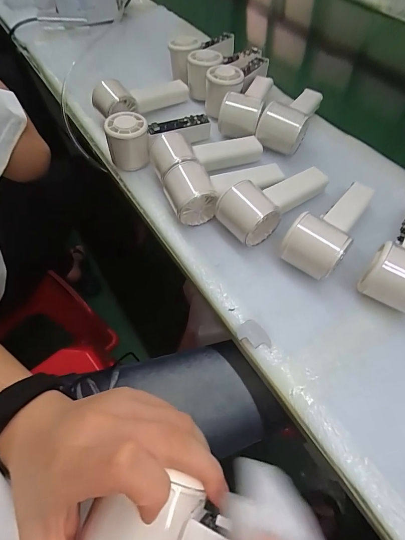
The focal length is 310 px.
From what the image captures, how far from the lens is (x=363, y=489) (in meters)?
0.249

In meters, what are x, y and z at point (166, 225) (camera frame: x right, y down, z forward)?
(-0.045, -0.056, 0.392)

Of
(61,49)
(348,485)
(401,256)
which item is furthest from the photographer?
(61,49)

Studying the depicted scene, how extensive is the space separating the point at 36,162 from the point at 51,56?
1.340 ft

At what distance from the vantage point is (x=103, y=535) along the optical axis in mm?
151

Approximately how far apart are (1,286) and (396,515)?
644 mm

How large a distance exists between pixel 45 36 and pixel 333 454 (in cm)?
93.0

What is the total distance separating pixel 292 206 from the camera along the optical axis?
0.384m

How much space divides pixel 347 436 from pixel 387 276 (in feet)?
0.484

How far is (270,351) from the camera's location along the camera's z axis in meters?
0.307

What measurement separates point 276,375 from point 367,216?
22.9cm

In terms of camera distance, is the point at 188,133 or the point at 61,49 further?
the point at 61,49

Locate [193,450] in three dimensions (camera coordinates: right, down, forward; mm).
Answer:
(-4, 90, 155)

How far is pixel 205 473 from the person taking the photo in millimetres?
155

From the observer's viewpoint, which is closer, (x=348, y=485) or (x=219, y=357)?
(x=348, y=485)

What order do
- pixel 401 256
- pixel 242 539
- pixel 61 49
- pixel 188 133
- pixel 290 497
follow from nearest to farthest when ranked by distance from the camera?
pixel 242 539, pixel 290 497, pixel 401 256, pixel 188 133, pixel 61 49

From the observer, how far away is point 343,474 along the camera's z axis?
0.849ft

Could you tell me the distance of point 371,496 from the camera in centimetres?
24.6

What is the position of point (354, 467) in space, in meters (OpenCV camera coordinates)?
(0.125, 0.163, 0.256)

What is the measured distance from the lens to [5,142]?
0.393 m

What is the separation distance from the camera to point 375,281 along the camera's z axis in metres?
0.297

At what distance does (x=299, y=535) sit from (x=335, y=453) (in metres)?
0.140

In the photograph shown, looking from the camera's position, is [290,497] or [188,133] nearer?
[290,497]
